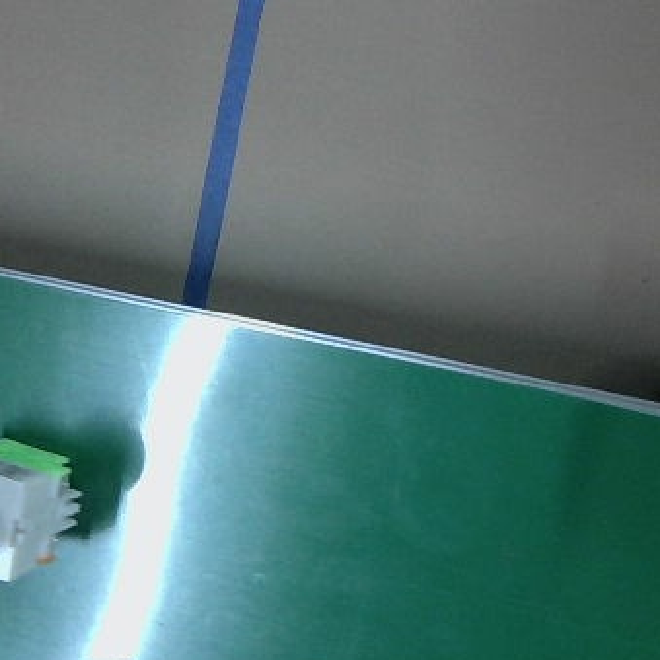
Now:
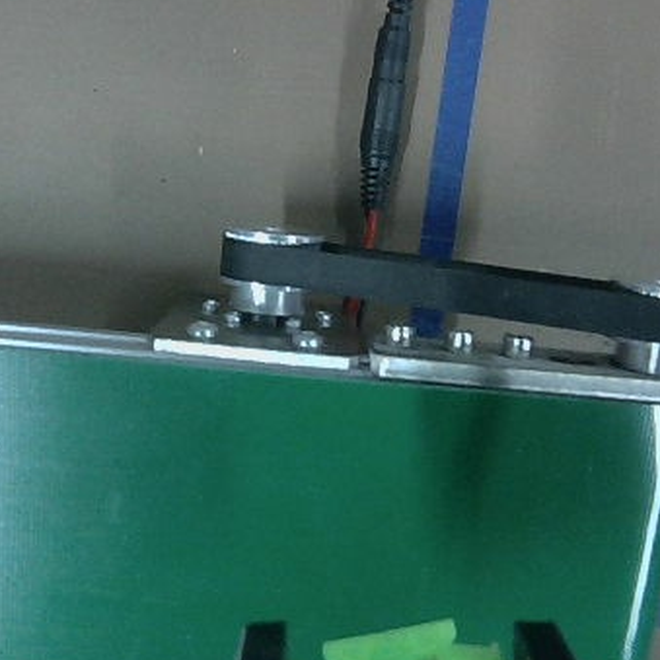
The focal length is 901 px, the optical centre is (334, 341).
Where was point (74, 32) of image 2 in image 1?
[586, 154]
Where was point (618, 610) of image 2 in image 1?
out of view
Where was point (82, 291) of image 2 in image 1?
[557, 368]
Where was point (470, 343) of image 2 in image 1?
out of view
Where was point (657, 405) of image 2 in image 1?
out of view
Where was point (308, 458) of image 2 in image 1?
out of view
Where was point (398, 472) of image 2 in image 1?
out of view
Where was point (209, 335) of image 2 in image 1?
out of view
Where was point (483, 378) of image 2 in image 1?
out of view
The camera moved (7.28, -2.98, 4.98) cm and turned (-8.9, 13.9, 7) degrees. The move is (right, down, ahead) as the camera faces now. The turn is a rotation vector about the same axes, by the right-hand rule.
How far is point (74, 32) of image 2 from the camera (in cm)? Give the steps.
In image 1: (586, 154)
Lens distortion: small
Without the rotation = (586, 154) rotated by (8.9, -13.9, -7) degrees = (334, -6)
Parallax in x = 334 − 74 = 260 px
Pixels from centre = 334 − 334 = 0 px
Depth = (focal length × move right − pixels from centre × move ahead) ÷ parallax = (901 × 7.28 − 0 × 4.98) ÷ 260 = (6559.28 − 0) ÷ 260 = 6559.28 ÷ 260 = 25.2 cm
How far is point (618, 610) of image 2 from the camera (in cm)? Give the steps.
In image 1: out of view, so can't triangulate
Estimated depth ≈ 22.2 cm
